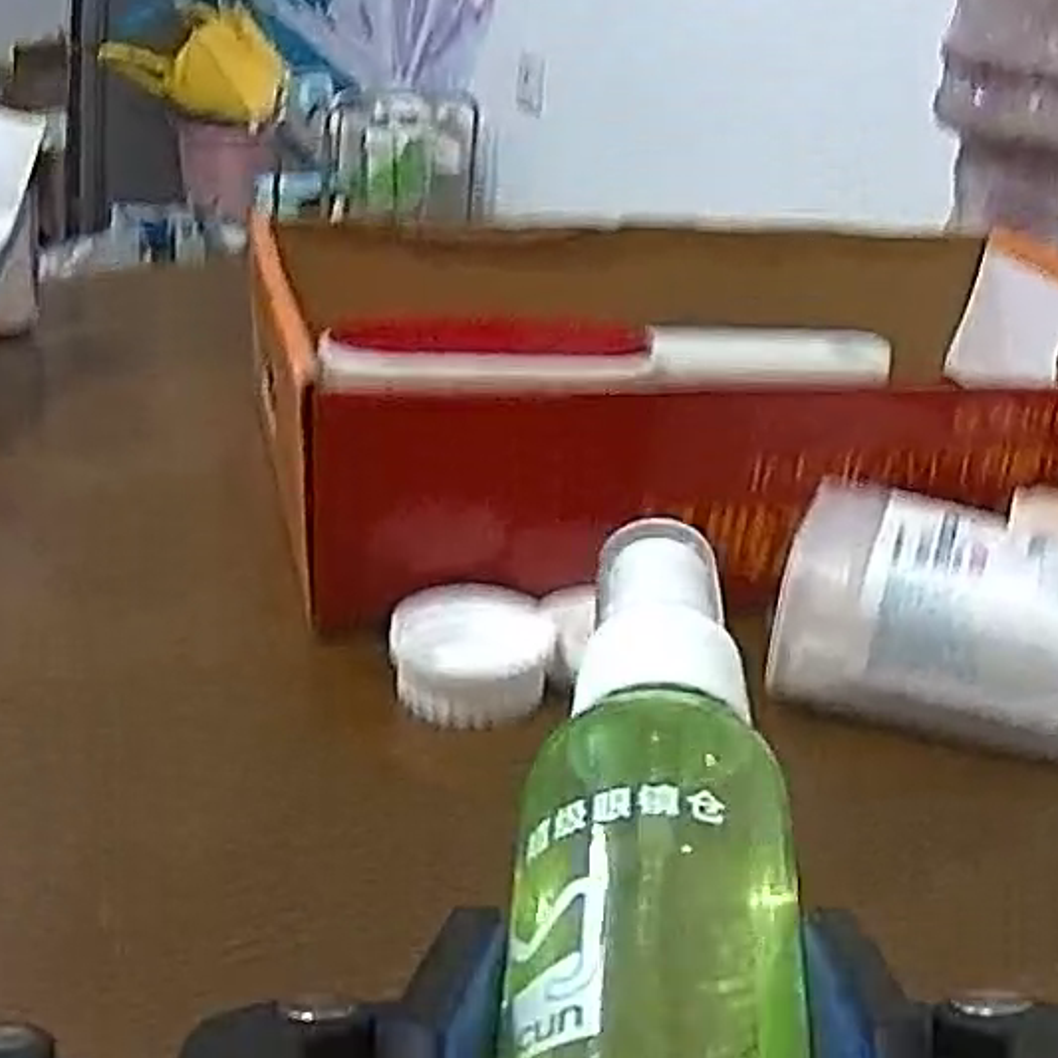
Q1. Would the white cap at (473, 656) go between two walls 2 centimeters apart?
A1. No.

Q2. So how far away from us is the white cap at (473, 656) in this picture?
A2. Roughly 35.5 centimeters.

